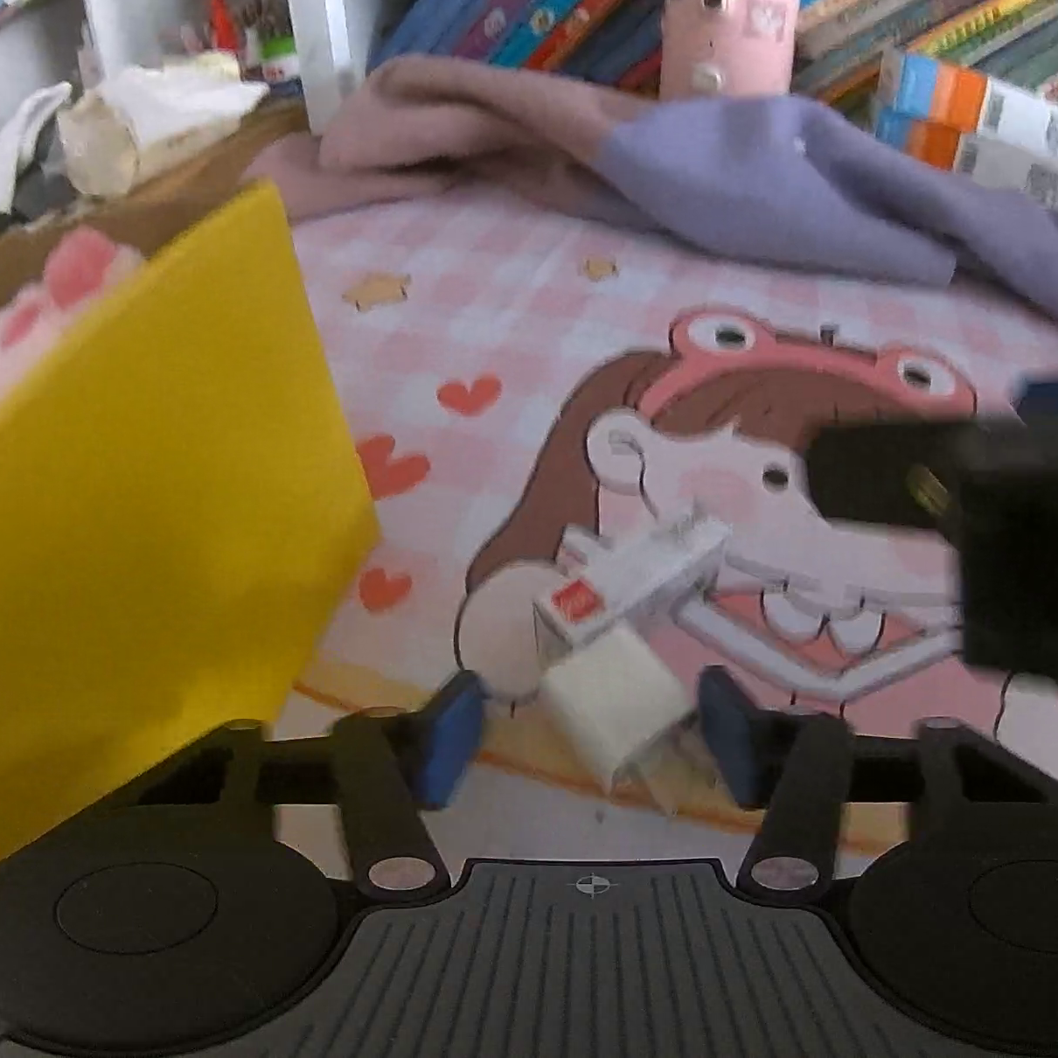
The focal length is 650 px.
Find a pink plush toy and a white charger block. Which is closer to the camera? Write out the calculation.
Pink plush toy: pixel (86, 266), depth ≈ 10.2 cm
White charger block: pixel (616, 700), depth ≈ 14.0 cm
Comparison: 10.2 < 14.0
Closer: pink plush toy
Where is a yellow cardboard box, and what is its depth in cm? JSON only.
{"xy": [120, 574], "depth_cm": 9.6}
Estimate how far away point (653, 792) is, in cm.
15.0
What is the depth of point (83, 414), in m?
0.081
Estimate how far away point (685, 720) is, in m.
0.141
